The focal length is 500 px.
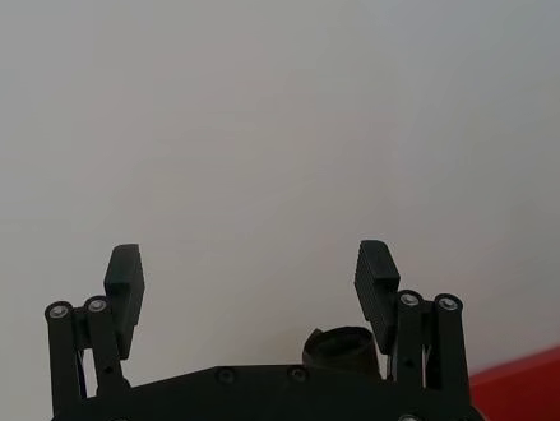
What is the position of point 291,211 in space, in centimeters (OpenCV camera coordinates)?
(0.8, 0.1, 37.6)

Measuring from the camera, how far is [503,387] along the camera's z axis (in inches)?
17.16

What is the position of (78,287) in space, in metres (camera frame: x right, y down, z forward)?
(-0.141, 0.054, 0.339)

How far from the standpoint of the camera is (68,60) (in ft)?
1.035

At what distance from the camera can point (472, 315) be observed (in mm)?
429

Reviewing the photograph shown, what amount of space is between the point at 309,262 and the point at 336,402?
27.2 centimetres

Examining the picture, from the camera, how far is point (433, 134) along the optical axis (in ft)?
1.302

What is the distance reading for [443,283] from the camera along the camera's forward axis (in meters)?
0.418

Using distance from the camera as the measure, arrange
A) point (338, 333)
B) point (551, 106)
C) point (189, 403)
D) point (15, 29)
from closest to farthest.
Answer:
point (189, 403) → point (15, 29) → point (338, 333) → point (551, 106)

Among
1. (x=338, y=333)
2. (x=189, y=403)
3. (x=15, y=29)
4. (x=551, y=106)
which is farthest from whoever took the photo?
(x=551, y=106)

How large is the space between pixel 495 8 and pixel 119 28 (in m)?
0.271

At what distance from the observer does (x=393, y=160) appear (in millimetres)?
392

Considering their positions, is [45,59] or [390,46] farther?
[390,46]

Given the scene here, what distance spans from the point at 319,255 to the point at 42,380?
0.220m

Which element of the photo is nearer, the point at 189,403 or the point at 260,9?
the point at 189,403

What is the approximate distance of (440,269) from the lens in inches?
16.38

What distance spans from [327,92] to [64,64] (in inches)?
7.11

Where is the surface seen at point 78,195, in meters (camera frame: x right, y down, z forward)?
(-0.138, -0.010, 0.332)

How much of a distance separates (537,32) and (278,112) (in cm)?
20.7

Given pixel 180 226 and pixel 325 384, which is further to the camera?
pixel 180 226

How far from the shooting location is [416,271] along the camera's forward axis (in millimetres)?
410

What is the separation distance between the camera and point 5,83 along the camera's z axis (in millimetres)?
309

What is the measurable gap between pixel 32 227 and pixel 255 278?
0.162 meters
